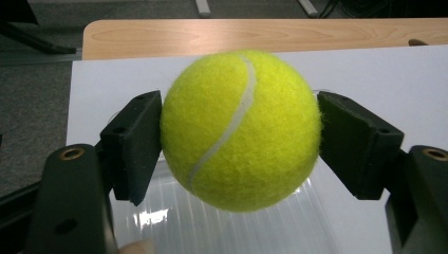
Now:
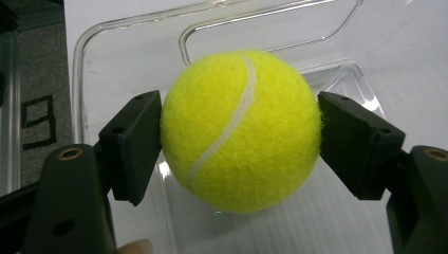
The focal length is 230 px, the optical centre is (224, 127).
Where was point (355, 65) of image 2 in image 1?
hidden
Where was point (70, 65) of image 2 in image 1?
[69, 121]
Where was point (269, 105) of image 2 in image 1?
moved
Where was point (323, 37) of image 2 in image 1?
hidden
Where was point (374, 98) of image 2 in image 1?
hidden
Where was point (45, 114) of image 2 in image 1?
out of view
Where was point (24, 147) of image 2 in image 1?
out of view
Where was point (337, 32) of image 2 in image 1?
hidden
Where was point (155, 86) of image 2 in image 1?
hidden
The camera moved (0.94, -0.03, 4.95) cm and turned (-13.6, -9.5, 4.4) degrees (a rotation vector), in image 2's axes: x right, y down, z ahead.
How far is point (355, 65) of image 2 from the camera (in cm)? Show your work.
Match in image 1: hidden, so can't triangulate
Depth by eye ≈ 16.3 cm
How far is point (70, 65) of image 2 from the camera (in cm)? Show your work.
Match in image 1: (69, 121)
Lens distortion: small
Without the rotation = (69, 121) rotated by (13.6, 9.5, -4.4) degrees = (114, 78)
Shift in x = 114 - 70 = 44 px
Pixels from centre = 114 - 224 = -110 px
Depth = (focal length * move right - pixels from centre * move ahead) / shift = (230 * 0.94 - (-110) * 4.95) / 44 = (216.2 - (-544.5)) / 44 = 760.7 / 44 = 17.3 cm
